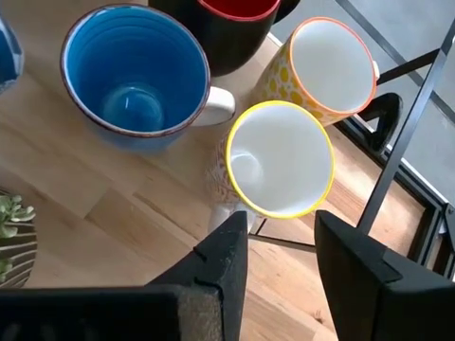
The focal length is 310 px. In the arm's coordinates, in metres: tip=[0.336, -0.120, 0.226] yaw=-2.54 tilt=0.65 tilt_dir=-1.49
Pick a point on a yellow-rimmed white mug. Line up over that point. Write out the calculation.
Yellow-rimmed white mug: pixel (278, 158)
Going straight down, the gripper lands at: (187, 228)
Offset right in the picture ~ 0.058 m
Offset up in the picture ~ 0.057 m
Picture right, in the arm's axes = (cos(yaw), sin(yaw)) = (cos(-2.54), sin(-2.54)) = (-0.824, -0.566)
Picture up, in the arm's axes = (-sin(yaw), cos(yaw)) = (0.566, -0.824)
Move = offset right * picture right + offset up * picture up = 0.058 * (-0.824, -0.566) + 0.057 * (0.566, -0.824) = (-0.016, -0.080) m
Goal = tip + move = (0.336, -0.120) + (-0.016, -0.080) = (0.320, -0.200) m
Distance to move = sqrt((-0.016)**2 + (-0.080)**2) = 0.082 m
Lined up to begin with (within 0.02 m)? 0.082 >= 0.02, so no
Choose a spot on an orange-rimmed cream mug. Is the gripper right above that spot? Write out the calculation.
Orange-rimmed cream mug: pixel (332, 65)
Going straight down, the gripper lands at: (187, 228)
Offset right in the picture ~ 0.104 m
Offset up in the picture ~ 0.142 m
Picture right, in the arm's axes = (cos(yaw), sin(yaw)) = (cos(-2.54), sin(-2.54)) = (-0.824, -0.566)
Picture up, in the arm's axes = (-sin(yaw), cos(yaw)) = (0.566, -0.824)
Move = offset right * picture right + offset up * picture up = 0.104 * (-0.824, -0.566) + 0.142 * (0.566, -0.824) = (-0.005, -0.176) m
Goal = tip + move = (0.336, -0.120) + (-0.005, -0.176) = (0.331, -0.296) m
Distance to move = sqrt((-0.005)**2 + (-0.176)**2) = 0.176 m
Lined up (within 0.02 m)? 0.176 >= 0.02, so no
